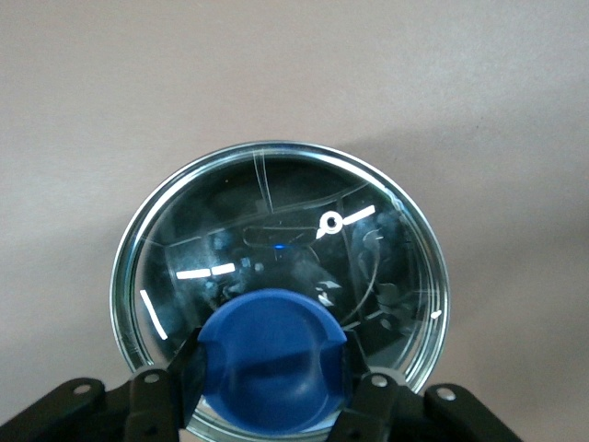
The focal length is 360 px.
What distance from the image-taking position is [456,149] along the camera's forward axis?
277 mm

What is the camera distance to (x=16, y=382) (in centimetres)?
31.5

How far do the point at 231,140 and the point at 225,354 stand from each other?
0.181 m

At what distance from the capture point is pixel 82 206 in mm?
286

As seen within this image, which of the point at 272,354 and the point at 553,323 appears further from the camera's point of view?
the point at 553,323

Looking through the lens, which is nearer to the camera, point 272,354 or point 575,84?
point 272,354

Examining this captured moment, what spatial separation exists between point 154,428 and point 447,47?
29.4cm

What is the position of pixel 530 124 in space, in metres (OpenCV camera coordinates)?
(0.180, -0.077, 0.273)

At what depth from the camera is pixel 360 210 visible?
182 mm

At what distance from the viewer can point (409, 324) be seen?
187 millimetres

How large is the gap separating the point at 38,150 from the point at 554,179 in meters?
0.409

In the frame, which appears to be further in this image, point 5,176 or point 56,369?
point 56,369

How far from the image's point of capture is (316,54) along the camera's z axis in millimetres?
265

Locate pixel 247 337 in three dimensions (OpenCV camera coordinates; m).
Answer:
(-0.020, 0.045, 0.142)

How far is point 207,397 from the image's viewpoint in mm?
136

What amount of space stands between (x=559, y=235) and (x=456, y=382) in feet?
0.496

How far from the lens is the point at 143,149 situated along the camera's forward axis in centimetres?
27.8
